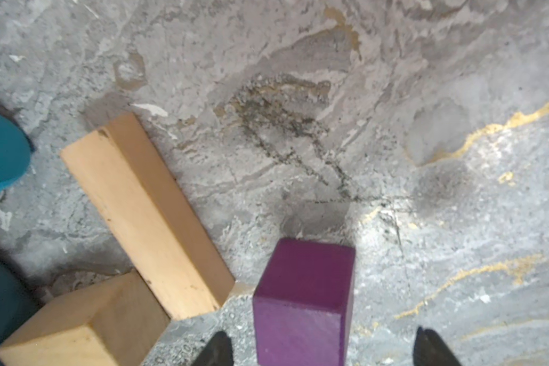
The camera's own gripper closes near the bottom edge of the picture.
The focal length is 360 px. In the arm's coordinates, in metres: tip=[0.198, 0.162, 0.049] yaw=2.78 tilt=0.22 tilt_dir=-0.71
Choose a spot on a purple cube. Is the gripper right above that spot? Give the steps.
Purple cube: at (304, 291)
Where the gripper would land: (340, 307)
Offset right in the image ≈ -0.012 m
Offset up in the image ≈ 0.002 m
Image right, in the arm's axes = (cos(yaw), sin(yaw)) = (cos(2.78), sin(2.78)) = (-0.935, 0.354)
Image up, in the arm's axes = (-sin(yaw), cos(yaw)) = (-0.354, -0.935)
Move = offset right × image right + offset up × image up = -0.012 × (-0.935, 0.354) + 0.002 × (-0.354, -0.935) = (0.011, -0.006) m
New position = tip + move = (0.198, 0.162) + (0.011, -0.006) = (0.209, 0.156) m
Distance to move = √(0.011² + (-0.006)²) = 0.013 m
Lined up (within 0.02 m)? 0.013 < 0.02, so yes
